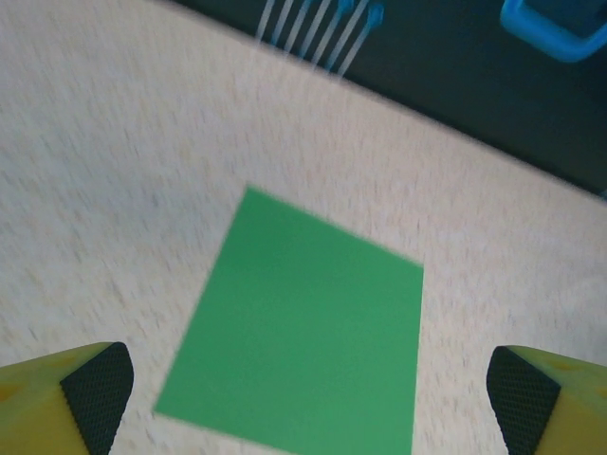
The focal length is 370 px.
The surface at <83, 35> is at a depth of 13.7 in.
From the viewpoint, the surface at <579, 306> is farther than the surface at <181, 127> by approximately 4.5 in.
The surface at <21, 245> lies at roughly 9.7 in from the camera.
